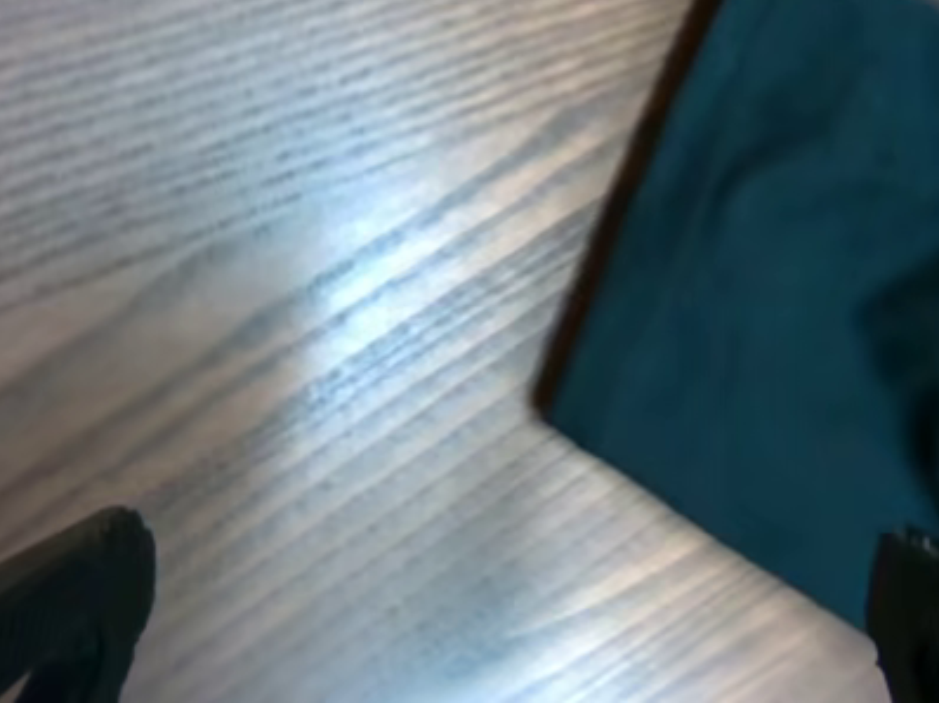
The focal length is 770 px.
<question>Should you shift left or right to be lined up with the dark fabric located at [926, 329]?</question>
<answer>Right</answer>
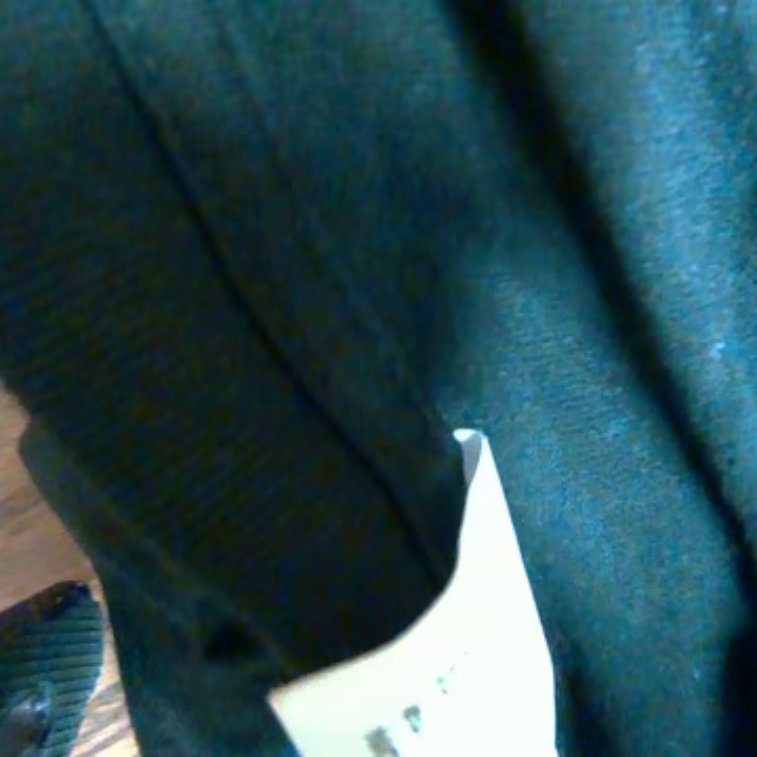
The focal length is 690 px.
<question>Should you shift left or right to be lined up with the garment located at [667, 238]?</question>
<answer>Right</answer>
